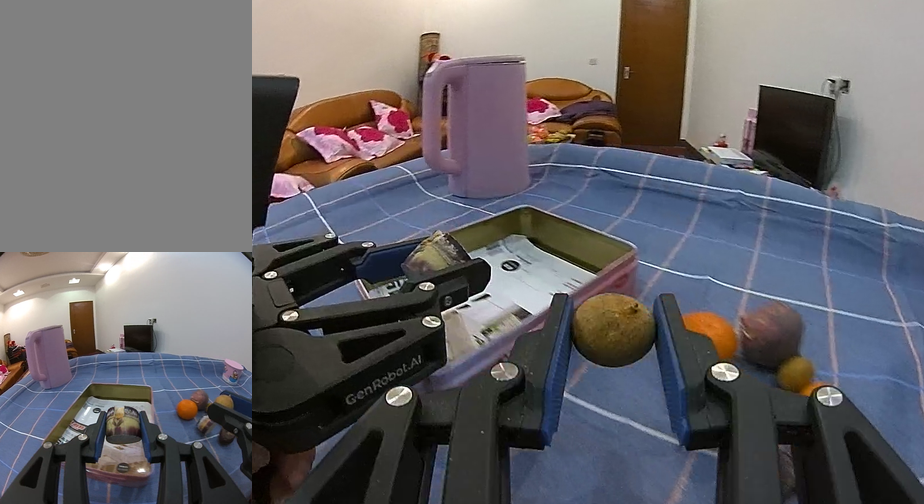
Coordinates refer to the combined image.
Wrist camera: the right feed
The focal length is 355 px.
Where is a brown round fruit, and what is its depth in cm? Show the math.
Location: (613, 329)
Edges: (614, 292), (614, 368)
Span in the image = 368 - 292 = 76 px
Real span: about 2.4 cm
Depth = focal length * real span / span in the image = 355 * 2.4 / 76 = 11.2 cm
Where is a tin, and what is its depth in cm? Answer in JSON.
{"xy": [606, 270], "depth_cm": 25.6}
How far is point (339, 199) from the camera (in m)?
0.411
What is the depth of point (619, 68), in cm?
419.2
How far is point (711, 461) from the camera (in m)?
0.156
